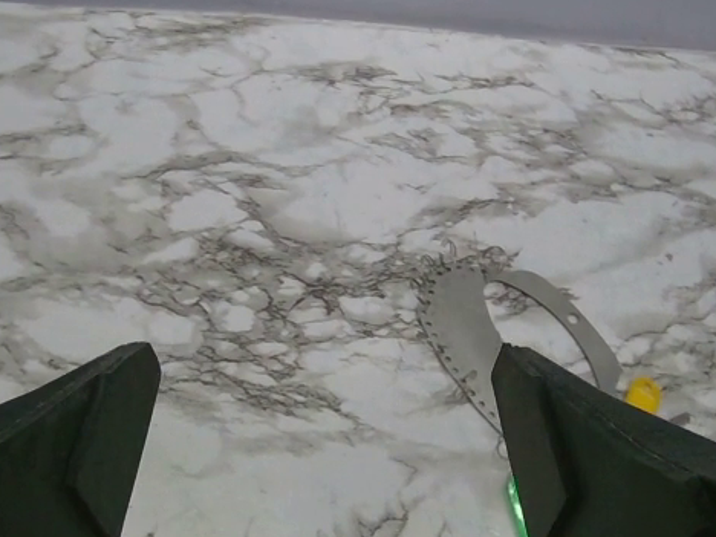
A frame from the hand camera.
line length the point at 69,25 to the point at 710,3 (mm) = 663
far object the point at 20,355 vs the point at 710,3 = point at 710,3
the point at 546,507 depth (mm) = 116
depth reading for the point at 205,409 (mm) = 373
the point at 709,406 to the point at 20,355 dist (mm) = 470
